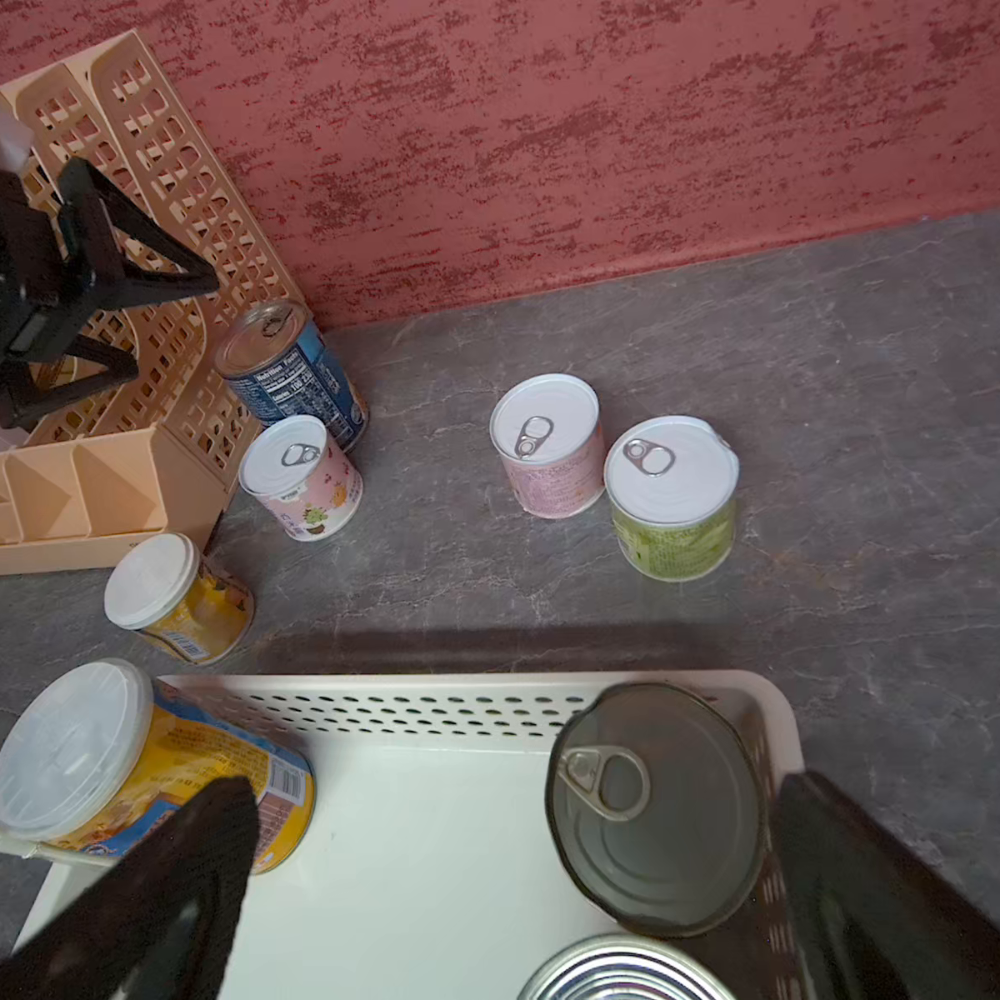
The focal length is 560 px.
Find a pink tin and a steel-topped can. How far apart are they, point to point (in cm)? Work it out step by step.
Pink tin: at (546, 435), depth ≈ 37.3 cm
Steel-topped can: at (279, 366), depth ≈ 43.4 cm
Gap across the image ≈ 20.9 cm
Depth gap = 43.4 − 37.3 = 6.1 cm
Distance = √(gap across the image² + depth gap²) = √(20.9² + 6.1²) = 21.8 cm
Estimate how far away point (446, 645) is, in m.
0.374
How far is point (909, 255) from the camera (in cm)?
45.2
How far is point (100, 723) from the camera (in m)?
0.233
